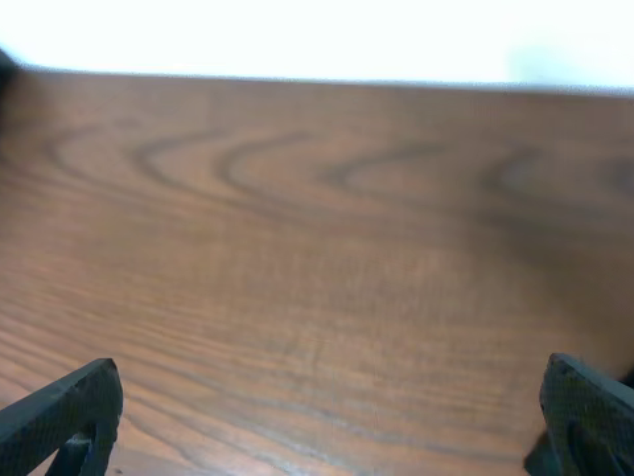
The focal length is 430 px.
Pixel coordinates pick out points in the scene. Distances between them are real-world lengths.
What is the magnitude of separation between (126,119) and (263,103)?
0.150 m

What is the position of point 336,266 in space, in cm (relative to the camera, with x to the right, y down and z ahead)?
(1.6, 2.3, 35.0)

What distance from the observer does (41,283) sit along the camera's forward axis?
15.72 inches

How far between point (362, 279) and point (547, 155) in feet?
0.605

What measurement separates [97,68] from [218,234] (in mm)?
261

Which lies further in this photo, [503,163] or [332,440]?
[503,163]

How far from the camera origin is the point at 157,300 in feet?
1.213

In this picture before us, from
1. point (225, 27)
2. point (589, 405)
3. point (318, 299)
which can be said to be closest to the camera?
point (589, 405)

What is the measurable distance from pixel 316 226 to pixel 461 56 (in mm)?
188

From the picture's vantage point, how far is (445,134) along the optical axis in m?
0.372

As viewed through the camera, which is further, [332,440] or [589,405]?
[332,440]

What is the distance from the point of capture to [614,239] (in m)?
0.314

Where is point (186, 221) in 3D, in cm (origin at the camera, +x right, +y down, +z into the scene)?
(-11.8, -1.5, 39.2)

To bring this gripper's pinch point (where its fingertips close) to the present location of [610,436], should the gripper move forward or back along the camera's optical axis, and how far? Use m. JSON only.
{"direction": "back", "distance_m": 0.022}

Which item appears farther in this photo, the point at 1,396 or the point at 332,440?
the point at 1,396

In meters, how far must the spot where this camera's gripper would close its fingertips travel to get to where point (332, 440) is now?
0.237

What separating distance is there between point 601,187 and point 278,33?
0.965 ft

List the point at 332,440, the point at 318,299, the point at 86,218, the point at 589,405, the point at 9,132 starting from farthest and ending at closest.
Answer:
the point at 9,132 > the point at 86,218 > the point at 318,299 > the point at 332,440 > the point at 589,405

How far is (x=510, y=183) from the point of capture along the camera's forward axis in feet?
1.133

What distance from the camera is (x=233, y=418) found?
32.3 centimetres

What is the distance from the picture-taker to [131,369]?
353 millimetres

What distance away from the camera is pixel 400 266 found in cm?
33.9

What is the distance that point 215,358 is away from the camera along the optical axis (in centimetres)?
34.2

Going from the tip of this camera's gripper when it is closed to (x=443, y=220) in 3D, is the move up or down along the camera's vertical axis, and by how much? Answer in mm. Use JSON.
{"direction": "up", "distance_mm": 49}

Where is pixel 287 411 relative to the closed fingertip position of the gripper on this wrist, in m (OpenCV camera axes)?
(-0.024, 0.094, 0.223)

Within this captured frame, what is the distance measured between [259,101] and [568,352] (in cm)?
34.3

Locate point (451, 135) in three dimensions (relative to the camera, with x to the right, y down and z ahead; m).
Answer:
(0.117, -0.089, 0.371)
